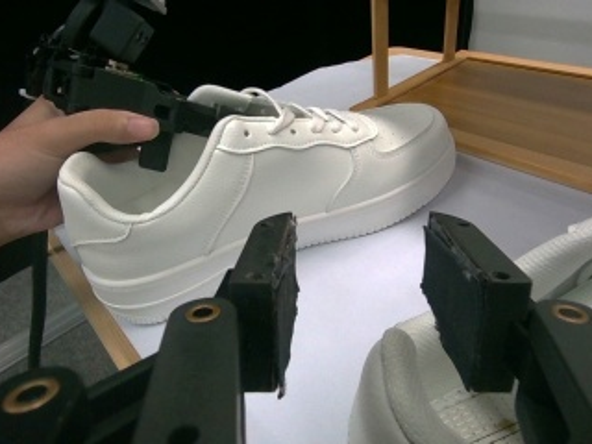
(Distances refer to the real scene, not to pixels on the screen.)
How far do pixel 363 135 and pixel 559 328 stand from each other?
0.22 m

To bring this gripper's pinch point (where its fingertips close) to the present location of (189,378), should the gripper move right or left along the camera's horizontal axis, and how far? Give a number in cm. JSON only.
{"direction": "left", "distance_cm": 3.2}

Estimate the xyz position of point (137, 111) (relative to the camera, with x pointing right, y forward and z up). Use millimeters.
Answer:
(-92, 242, 64)

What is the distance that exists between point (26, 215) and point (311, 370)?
0.684 feet

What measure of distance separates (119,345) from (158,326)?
0.080ft

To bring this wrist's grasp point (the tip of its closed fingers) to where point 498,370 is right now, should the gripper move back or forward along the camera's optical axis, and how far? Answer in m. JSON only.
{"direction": "back", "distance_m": 0.037}

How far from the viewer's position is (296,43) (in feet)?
4.50

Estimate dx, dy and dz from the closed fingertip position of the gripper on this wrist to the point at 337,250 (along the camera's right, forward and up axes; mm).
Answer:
(12, 173, -14)

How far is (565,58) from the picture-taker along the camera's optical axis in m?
1.60

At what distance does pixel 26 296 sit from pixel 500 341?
4.937 feet

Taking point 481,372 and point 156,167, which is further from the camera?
point 156,167

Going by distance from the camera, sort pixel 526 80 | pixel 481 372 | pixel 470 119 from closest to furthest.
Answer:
pixel 481 372
pixel 470 119
pixel 526 80

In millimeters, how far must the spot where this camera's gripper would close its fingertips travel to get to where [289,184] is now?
144

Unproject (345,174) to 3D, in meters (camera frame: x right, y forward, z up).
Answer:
(0.032, 0.261, 0.031)

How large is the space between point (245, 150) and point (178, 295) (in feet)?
0.33

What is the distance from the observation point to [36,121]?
0.25m

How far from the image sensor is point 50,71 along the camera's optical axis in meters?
0.24

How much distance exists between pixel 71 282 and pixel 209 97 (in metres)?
0.18

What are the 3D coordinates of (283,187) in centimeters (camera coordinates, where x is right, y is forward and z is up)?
(-0.7, 25.1, 2.1)

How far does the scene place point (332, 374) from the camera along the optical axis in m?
0.21

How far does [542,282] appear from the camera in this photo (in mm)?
132

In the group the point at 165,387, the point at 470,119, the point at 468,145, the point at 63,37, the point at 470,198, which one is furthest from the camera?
the point at 470,119

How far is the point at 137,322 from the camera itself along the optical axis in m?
0.26

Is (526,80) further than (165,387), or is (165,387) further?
(526,80)

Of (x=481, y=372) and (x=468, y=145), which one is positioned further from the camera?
(x=468, y=145)

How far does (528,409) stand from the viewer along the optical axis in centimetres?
6.7

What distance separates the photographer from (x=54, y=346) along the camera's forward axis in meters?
1.13
